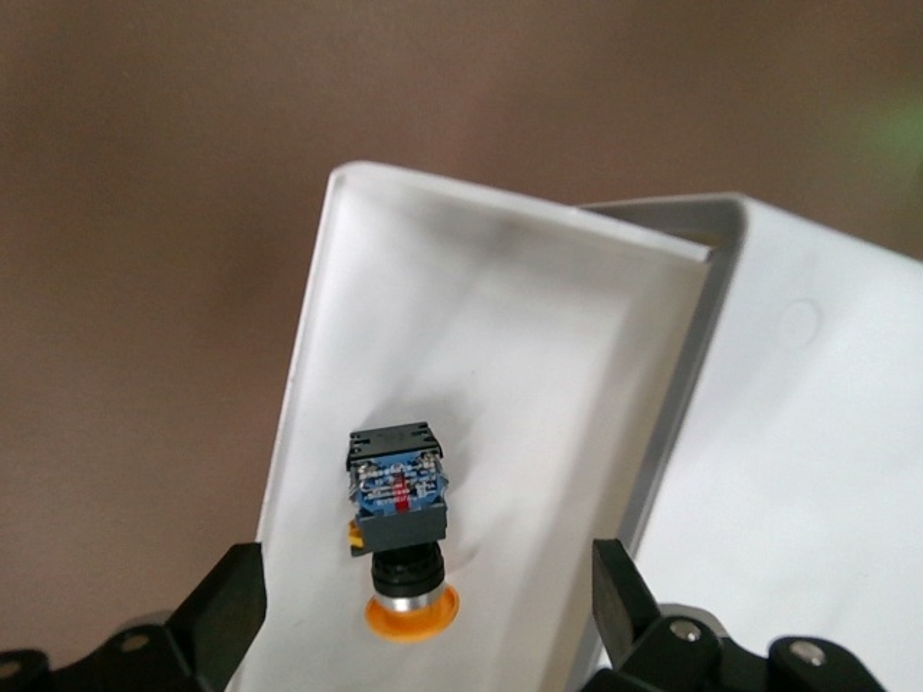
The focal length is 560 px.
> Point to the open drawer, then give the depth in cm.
x=491, y=346, 22.3 cm
